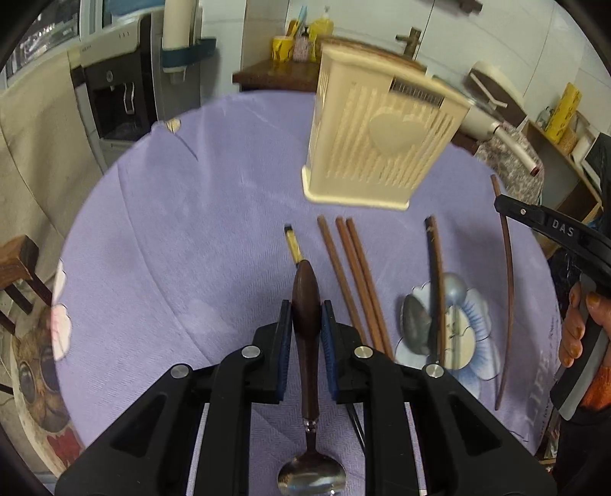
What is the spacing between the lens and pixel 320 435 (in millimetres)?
124

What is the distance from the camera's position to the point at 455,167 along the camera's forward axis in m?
0.365

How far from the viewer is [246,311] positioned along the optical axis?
171 millimetres

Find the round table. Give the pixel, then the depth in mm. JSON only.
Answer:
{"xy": [172, 237], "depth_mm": 195}

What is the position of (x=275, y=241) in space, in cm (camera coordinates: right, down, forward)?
(-2.7, -0.5, 21.1)

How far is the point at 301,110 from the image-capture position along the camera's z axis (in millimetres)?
374

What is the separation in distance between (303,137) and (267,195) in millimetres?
138

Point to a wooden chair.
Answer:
[19, 267]

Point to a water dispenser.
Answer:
(115, 103)

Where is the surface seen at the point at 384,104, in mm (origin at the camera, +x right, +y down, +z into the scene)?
(64, -115, 157)

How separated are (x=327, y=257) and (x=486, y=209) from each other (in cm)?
30.8

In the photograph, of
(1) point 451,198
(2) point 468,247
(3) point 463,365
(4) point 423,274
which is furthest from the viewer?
(1) point 451,198

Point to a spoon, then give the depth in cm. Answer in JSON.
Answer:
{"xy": [306, 305], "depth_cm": 11.9}

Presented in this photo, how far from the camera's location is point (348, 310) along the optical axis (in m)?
0.185

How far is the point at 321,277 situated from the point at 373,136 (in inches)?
5.23

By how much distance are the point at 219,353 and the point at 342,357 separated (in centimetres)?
11.2

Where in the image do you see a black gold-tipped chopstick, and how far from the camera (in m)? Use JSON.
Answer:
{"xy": [292, 242], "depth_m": 0.209}

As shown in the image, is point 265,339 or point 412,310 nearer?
point 265,339

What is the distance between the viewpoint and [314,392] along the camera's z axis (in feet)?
0.343

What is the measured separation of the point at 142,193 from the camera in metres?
0.217

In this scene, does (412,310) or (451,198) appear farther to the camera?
(451,198)

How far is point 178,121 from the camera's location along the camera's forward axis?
1.006 feet

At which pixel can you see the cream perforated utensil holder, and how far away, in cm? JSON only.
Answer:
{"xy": [378, 153], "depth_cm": 20.2}
